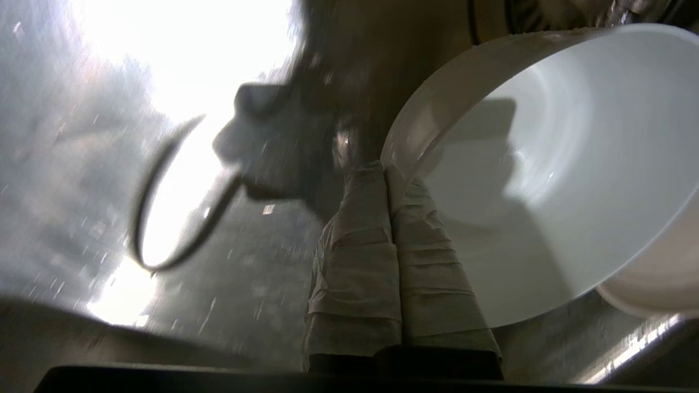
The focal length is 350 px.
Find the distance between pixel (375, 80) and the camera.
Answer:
Looks like 6.6 in.
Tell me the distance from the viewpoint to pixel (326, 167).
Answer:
Somewhere near 7.3 in.
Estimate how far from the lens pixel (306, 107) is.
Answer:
Close to 6.7 in.
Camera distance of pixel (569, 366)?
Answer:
Maybe 10.4 in.
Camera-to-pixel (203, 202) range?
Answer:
6.8 in.
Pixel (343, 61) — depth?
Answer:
About 6.4 in from the camera.
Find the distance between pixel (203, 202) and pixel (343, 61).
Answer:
Looks like 3.8 in.
